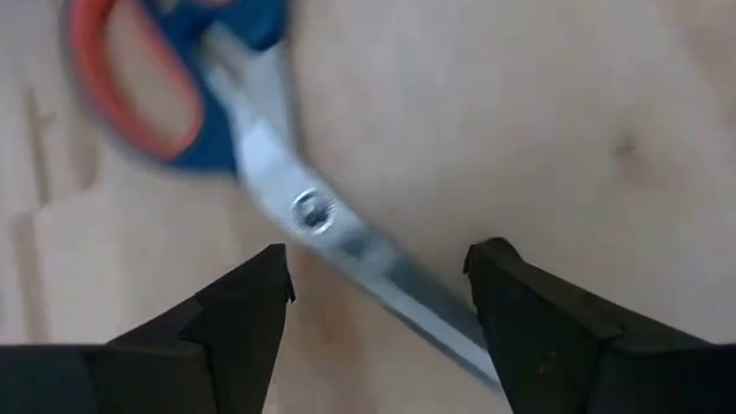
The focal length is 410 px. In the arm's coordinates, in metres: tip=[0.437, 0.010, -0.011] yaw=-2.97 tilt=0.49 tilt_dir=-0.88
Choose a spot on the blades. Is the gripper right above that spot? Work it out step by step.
Blades: at (349, 258)
Where the gripper would land: (383, 258)
Gap right in the picture ≈ -0.008 m
Gap up in the picture ≈ -0.001 m
Picture right, in the arm's axes = (cos(yaw), sin(yaw)) = (cos(-2.97), sin(-2.97)) = (-0.985, -0.171)
Picture up, in the arm's axes = (-sin(yaw), cos(yaw)) = (0.171, -0.985)
Move = gap right * picture right + gap up * picture up = -0.008 * (-0.985, -0.171) + (-0.001) * (0.171, -0.985) = (0.008, 0.002) m
New position = tip + move = (0.437, 0.010) + (0.008, 0.002) = (0.445, 0.012) m
Length of the move = sqrt(0.008^2 + 0.002^2) = 0.008 m
Lined up (within 0.02 m)? 0.008 < 0.02, so yes
